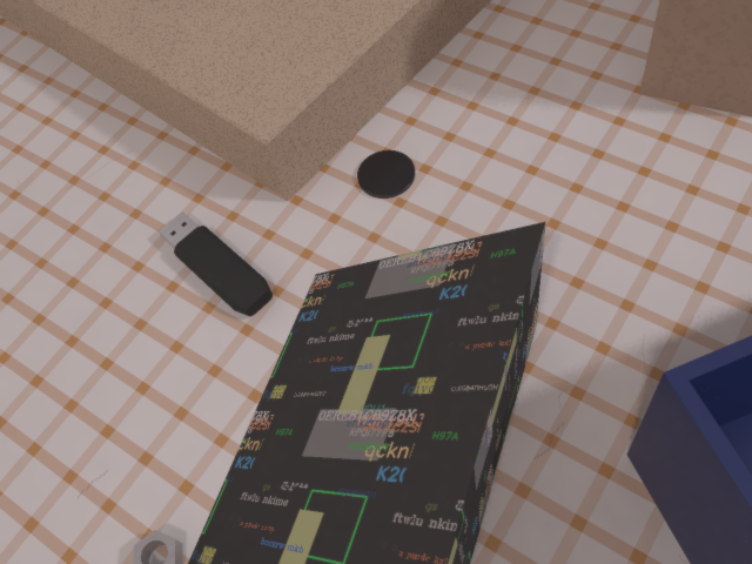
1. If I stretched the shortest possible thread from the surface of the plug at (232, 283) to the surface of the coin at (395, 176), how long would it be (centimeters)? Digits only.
5.2
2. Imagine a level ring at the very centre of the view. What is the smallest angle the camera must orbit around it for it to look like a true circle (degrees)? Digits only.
32
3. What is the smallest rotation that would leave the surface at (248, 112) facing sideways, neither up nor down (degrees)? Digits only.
90
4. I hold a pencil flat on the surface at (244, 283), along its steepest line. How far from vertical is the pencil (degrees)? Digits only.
89
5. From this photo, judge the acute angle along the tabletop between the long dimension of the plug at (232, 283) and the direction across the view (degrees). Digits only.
45
